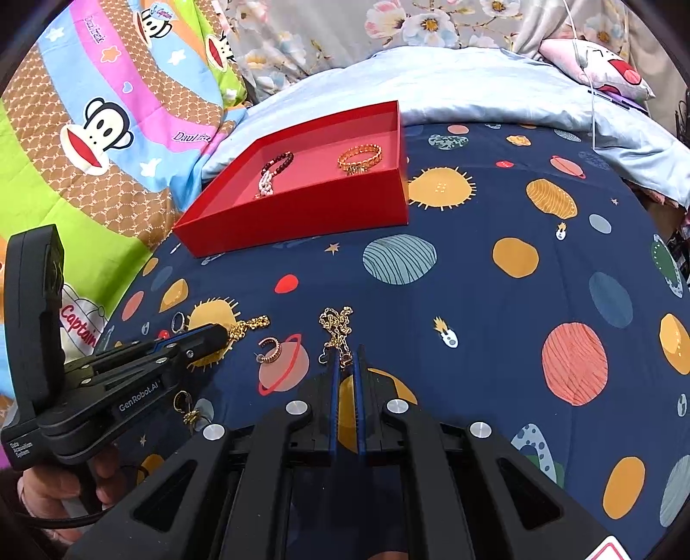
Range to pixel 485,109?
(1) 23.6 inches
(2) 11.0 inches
(2) 11.0 inches
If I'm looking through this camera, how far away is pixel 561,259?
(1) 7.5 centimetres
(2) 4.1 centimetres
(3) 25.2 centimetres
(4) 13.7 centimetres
(4) 13.7 centimetres
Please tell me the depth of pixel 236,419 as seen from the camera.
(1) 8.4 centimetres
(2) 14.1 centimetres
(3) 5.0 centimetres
(2) 14.1 centimetres
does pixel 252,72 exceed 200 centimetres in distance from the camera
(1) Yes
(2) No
(2) No
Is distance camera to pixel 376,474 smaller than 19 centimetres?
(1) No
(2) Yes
(2) Yes
